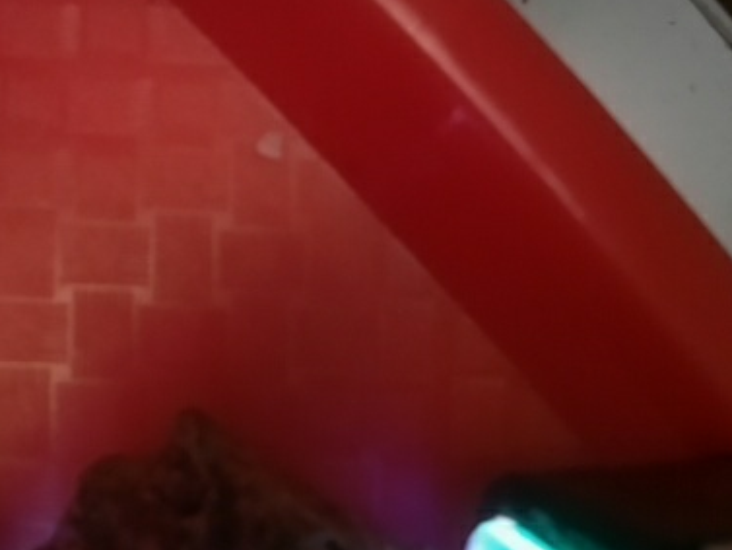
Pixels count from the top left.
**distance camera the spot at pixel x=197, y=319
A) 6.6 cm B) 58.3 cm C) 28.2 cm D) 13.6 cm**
A

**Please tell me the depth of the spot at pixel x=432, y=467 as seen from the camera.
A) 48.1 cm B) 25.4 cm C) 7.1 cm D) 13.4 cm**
C

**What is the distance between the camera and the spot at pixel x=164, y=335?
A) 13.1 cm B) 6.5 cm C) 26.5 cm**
B

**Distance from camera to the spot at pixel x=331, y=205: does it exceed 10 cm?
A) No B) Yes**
A

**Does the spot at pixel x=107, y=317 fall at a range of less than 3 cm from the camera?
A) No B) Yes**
A

